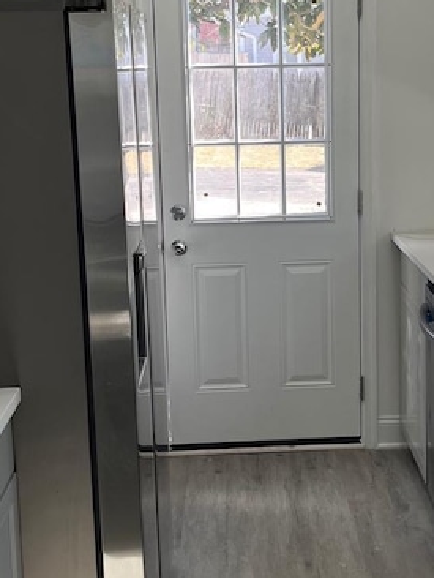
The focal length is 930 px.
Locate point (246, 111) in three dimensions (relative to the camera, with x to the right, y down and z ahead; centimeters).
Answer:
(12, -71, 366)

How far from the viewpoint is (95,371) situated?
83.8 inches

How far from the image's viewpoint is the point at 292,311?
12.6ft

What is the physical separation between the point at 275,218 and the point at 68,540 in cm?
186

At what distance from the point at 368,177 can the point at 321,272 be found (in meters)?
0.44

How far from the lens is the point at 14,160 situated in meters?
2.05

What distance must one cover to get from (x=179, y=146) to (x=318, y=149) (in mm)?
557

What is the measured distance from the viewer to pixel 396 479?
12.0 feet

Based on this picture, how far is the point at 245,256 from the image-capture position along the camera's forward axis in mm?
3794

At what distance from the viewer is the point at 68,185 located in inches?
80.9

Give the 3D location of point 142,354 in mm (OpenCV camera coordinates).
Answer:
(-184, 162, 2369)

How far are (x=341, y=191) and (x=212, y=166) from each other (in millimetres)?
535

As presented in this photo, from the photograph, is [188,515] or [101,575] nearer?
[101,575]

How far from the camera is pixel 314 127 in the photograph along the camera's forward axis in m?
3.68

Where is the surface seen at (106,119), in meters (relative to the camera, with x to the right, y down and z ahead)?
(-0.25, -0.38, 2.09)

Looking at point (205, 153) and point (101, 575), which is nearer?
point (101, 575)

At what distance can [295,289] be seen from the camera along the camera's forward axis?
3.83 meters

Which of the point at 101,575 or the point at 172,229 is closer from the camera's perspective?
the point at 101,575

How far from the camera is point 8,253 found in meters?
2.10

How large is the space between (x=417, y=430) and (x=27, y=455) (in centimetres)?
183

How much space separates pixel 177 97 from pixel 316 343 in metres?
1.16
